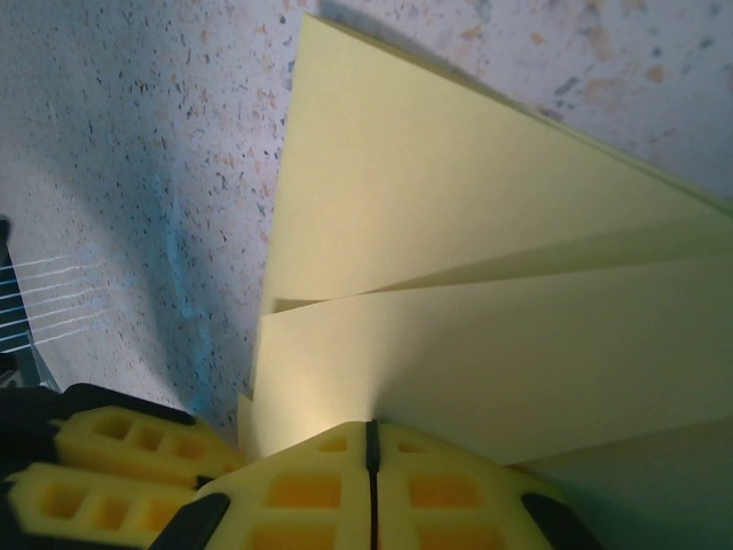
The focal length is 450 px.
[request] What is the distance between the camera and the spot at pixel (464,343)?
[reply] 0.071 m
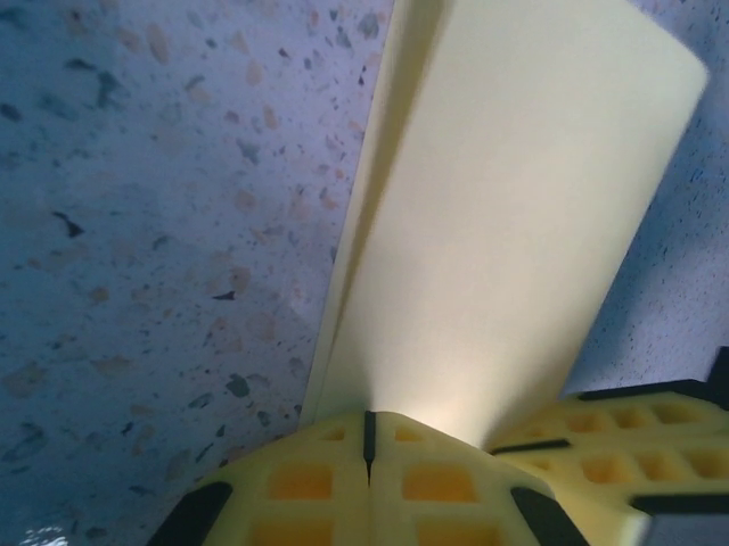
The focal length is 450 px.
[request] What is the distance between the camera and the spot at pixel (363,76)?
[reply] 0.066 m
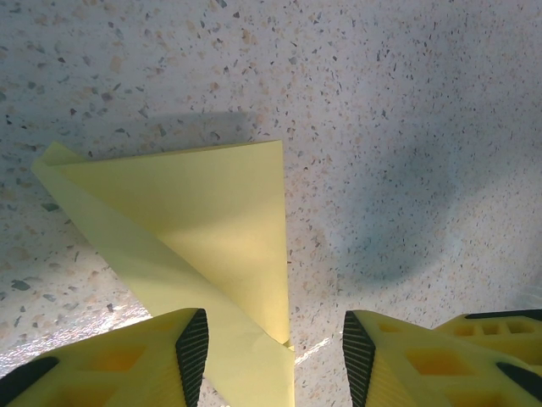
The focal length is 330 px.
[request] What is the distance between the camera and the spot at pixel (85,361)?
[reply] 0.062 m
